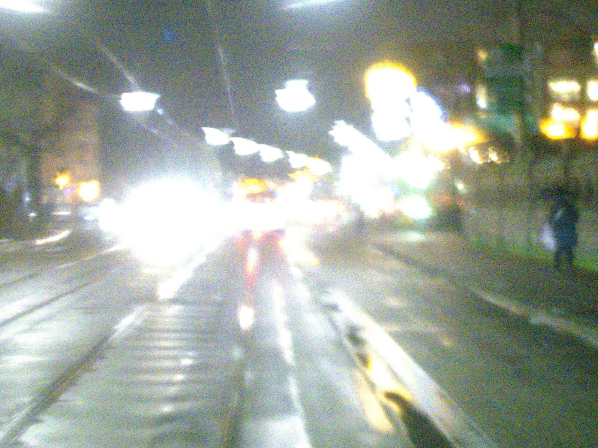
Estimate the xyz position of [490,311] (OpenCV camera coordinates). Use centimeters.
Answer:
(297, 136, 2007)

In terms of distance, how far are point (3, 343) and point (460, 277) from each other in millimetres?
13893

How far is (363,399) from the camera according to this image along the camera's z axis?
1033 cm

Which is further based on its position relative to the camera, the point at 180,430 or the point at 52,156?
the point at 52,156

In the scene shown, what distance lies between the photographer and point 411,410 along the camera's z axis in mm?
9510

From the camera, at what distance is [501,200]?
36.5m

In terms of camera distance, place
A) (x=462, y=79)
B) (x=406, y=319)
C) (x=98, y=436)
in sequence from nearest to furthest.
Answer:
(x=98, y=436)
(x=406, y=319)
(x=462, y=79)

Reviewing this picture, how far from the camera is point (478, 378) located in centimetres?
1154

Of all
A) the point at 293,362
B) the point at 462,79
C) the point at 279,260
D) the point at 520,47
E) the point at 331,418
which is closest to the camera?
the point at 331,418

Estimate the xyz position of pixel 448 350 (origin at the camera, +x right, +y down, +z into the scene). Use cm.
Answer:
(166, 139, 1428)

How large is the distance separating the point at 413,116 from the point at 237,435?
59767mm

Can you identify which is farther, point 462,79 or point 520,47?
point 462,79

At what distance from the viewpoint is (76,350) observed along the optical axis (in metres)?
13.3

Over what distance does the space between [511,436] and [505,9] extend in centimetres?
2391

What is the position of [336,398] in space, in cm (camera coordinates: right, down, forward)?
(30, 141, 1042)

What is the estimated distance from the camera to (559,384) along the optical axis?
11603 millimetres

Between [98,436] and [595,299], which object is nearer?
[98,436]

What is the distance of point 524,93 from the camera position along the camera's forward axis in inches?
1277

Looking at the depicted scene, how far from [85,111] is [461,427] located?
50.9 metres

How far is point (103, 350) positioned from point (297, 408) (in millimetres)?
4233

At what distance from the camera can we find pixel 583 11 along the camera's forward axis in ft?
97.9

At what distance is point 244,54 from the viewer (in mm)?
35331

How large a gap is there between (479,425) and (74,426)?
2821 mm
